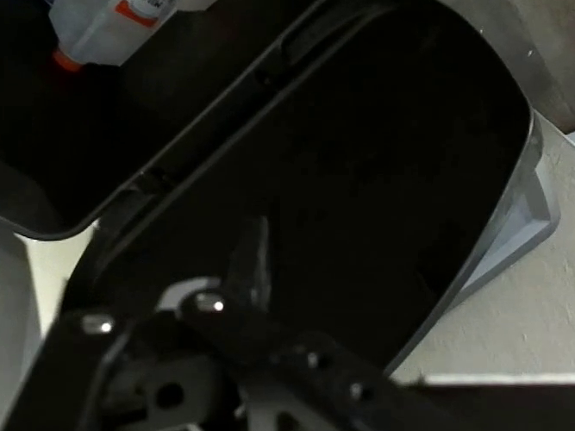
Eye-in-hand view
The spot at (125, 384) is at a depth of 10.5 cm.
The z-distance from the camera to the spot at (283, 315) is 42.4 cm.
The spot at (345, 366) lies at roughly 9.1 cm from the camera.
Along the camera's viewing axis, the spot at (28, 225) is 58.8 cm out.
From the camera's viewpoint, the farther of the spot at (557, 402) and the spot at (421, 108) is the spot at (421, 108).
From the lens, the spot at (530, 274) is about 66.2 cm away.
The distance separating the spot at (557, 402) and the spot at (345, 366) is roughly 3.2 cm.
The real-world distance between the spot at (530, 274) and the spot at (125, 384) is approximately 62.7 cm.
